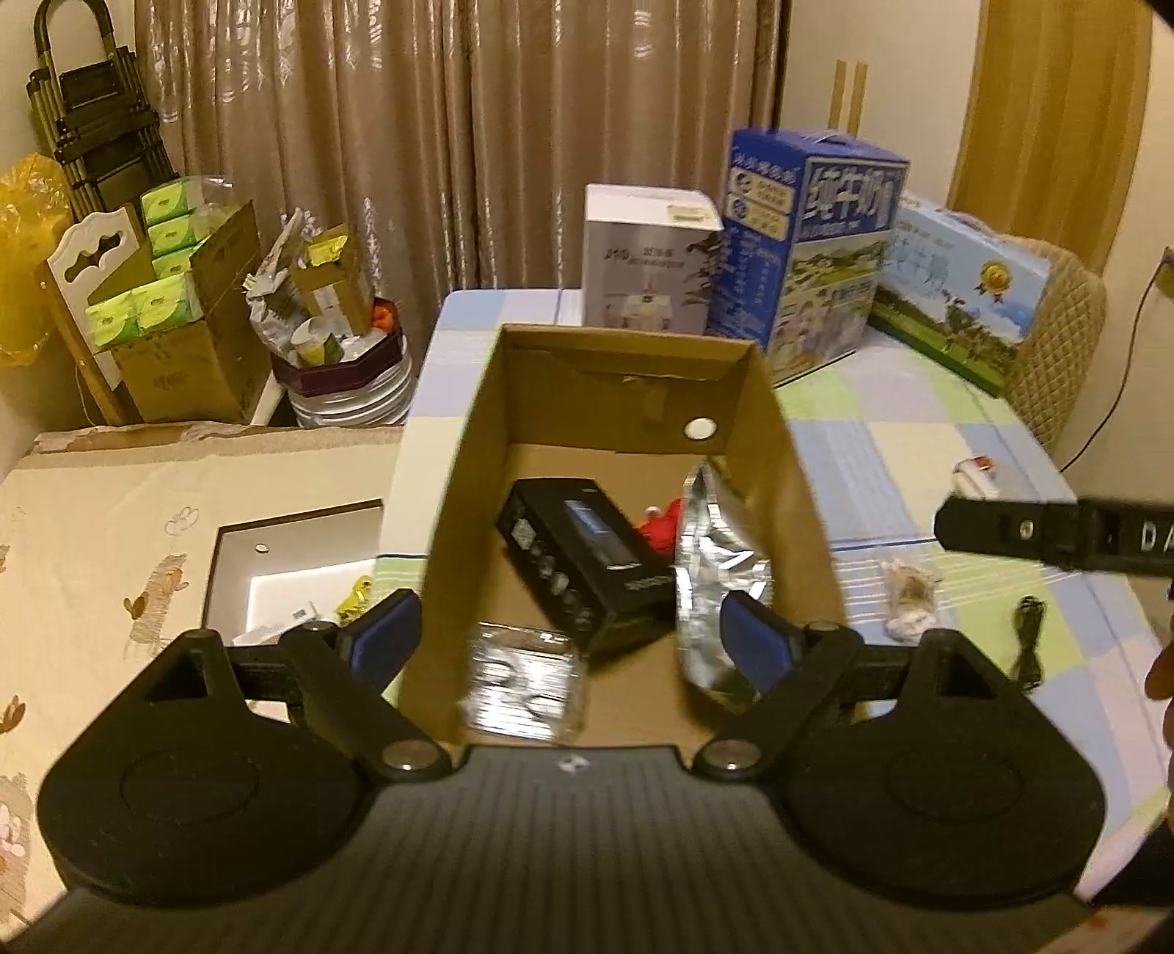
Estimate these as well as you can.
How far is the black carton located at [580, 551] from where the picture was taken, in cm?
Its depth is about 35.2 cm.
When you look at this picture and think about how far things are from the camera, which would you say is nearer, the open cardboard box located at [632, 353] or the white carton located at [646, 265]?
The open cardboard box is closest.
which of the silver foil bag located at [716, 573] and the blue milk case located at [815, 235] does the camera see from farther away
The blue milk case sits farther back.
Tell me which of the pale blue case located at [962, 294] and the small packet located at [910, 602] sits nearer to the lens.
The small packet.
